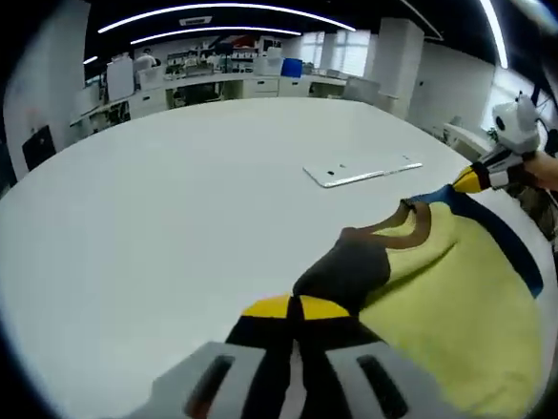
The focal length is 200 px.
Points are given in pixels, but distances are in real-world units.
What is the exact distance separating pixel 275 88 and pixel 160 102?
4.007 feet

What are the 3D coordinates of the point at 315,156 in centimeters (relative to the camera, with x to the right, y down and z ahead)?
(6.2, -9.3, 33.7)

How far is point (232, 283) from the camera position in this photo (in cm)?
15.4

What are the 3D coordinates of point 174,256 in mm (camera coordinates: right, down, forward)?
(-100, 43, 168)

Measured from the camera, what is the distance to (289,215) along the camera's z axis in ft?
0.722

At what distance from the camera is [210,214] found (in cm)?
21.4

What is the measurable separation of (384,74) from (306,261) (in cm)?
471.1

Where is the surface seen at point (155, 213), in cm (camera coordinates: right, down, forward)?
(-14.9, 0.4, 20.8)

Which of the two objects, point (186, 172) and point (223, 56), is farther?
point (223, 56)

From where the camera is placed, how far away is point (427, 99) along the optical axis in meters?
3.334

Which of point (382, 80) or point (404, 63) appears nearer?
point (404, 63)

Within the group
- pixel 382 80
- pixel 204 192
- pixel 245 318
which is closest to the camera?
pixel 245 318

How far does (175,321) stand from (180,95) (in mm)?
3171

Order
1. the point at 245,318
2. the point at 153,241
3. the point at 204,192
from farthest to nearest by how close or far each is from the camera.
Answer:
1. the point at 204,192
2. the point at 153,241
3. the point at 245,318

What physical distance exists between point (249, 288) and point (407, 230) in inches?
6.53

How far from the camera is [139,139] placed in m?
0.392

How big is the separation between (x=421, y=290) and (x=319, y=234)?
0.118 meters

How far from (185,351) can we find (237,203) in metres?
0.165

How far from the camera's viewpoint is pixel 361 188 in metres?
0.270

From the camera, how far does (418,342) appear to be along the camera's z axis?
0.345 ft

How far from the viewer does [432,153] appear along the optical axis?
462mm

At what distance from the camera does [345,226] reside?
0.691 feet

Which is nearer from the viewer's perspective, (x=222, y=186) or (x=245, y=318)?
(x=245, y=318)
